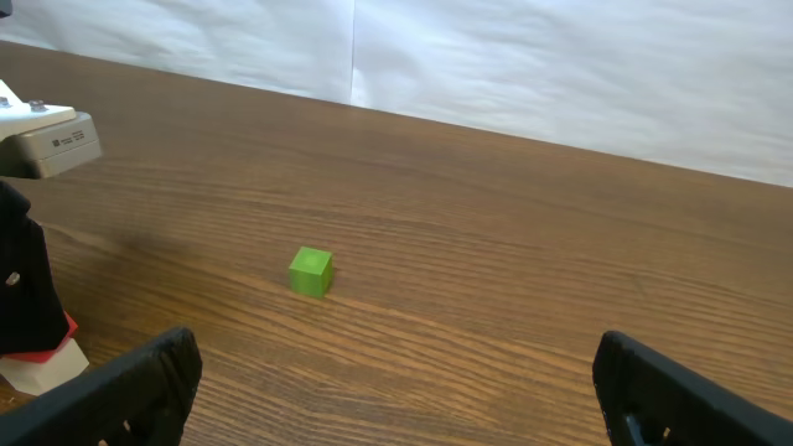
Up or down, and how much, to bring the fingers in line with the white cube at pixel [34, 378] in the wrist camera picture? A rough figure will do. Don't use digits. eleven centimetres down
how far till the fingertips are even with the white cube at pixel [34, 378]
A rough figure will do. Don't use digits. eight centimetres
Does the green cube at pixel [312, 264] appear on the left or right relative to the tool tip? left
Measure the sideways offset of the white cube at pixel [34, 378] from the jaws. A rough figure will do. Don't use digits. twenty centimetres to the left
